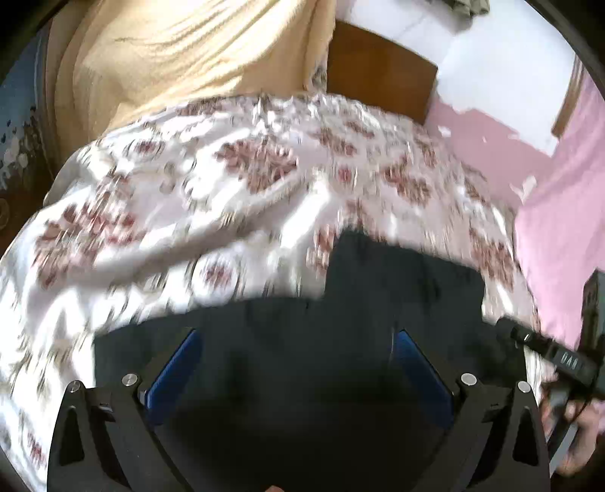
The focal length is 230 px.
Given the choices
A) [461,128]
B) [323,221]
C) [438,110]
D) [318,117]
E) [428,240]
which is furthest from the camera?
[438,110]

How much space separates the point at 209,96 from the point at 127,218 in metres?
0.52

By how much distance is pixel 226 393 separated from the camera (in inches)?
5.36

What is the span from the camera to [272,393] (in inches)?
5.59

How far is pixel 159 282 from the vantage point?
204 mm

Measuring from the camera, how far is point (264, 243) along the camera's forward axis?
0.906ft

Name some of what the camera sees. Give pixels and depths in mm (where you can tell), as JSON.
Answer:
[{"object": "cream blanket", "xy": [181, 56]}, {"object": "large dark padded jacket", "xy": [378, 302]}, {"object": "floral bedspread", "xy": [226, 197], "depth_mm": 293}, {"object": "wooden headboard", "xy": [378, 76], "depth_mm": 932}, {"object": "pink wall", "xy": [559, 211]}]

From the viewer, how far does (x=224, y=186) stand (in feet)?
1.02

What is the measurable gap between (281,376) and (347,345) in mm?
56

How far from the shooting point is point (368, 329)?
0.593 feet

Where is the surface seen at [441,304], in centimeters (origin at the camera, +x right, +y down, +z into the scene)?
(15.2, 4.3, 21.3)

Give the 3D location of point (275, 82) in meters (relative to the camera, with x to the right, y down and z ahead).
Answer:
(-0.096, -0.766, 0.764)

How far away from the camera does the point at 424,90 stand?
0.98 m

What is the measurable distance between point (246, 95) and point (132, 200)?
642 millimetres

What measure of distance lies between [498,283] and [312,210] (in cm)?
43.6

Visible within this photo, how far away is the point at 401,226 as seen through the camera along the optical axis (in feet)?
1.25

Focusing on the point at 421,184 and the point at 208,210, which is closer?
the point at 208,210

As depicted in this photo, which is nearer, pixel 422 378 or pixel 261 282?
pixel 422 378
